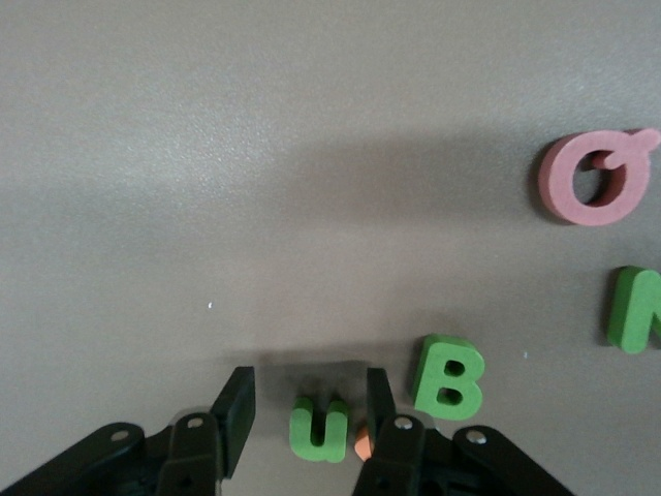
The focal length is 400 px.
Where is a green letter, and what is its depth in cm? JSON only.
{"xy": [636, 304], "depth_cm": 14.1}
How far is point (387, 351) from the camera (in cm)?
16.0
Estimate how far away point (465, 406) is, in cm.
15.4
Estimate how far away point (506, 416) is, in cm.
16.2
